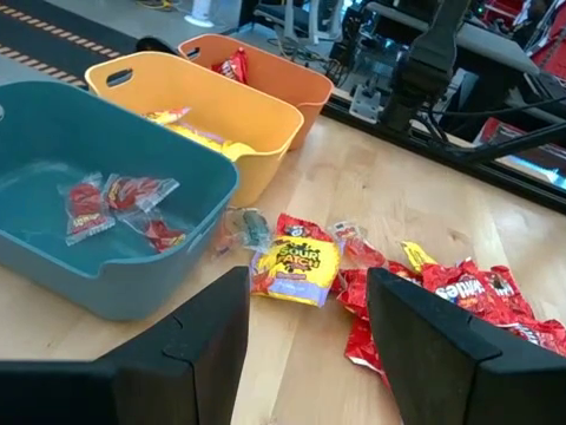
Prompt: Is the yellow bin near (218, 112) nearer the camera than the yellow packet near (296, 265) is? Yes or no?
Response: no

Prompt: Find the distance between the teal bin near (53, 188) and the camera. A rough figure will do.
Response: about 33 centimetres

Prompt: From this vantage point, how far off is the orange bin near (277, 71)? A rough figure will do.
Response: about 59 centimetres

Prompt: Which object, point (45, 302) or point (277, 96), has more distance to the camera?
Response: point (277, 96)

